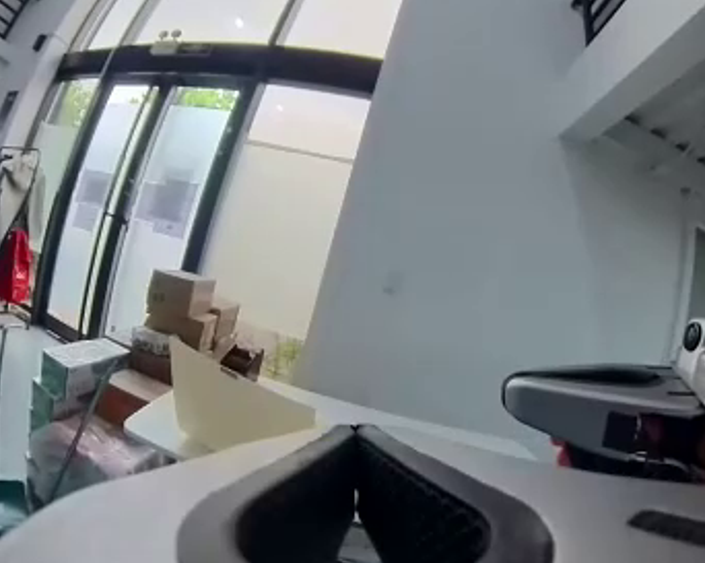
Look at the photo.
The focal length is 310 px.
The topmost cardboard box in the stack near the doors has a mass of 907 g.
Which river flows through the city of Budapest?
The Danube flows through Budapest.
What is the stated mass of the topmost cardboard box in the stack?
907 g
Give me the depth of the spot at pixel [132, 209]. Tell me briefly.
Roughly 2.1 m from the viewpoint.
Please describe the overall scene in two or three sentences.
The view is tilted and shows a bright interior with pale walls and tall, dark-framed glass doors. Cardboard boxes and other packages are piled near the doors, and a red item is visible at the left edge. Dark gripper fingers appear in the foreground above a pale surface, with a grey and black device to the right.
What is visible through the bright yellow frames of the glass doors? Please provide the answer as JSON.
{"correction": "The door frames are dark, not bright yellow.", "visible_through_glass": "green foliage near the top"}
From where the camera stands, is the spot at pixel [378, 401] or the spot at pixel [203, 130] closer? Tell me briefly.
It looks like the spot at pixel [378, 401] is nearer.
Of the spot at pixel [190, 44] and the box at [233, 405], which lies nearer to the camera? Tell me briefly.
The closer one is the box at [233, 405].
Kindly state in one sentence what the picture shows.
The picture shows a tilted view from a gripper of a bright room with stacked boxes beside dark-framed glass doors.
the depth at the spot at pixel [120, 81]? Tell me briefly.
Close to 2.2 m.
